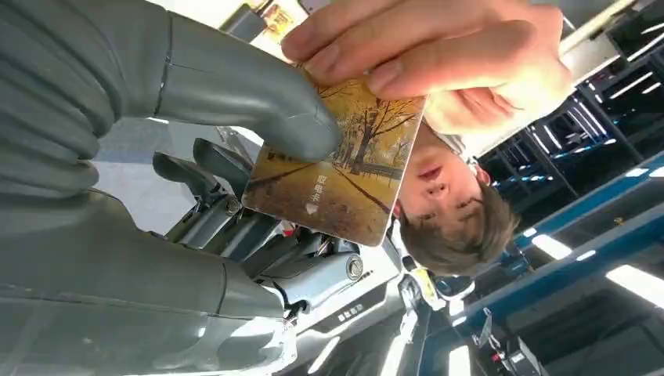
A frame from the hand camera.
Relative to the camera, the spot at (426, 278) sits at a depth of 1.99 m.
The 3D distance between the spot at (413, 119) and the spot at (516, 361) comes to 2.17 m.
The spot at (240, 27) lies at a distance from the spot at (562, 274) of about 3.54 m.
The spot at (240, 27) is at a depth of 0.47 m.
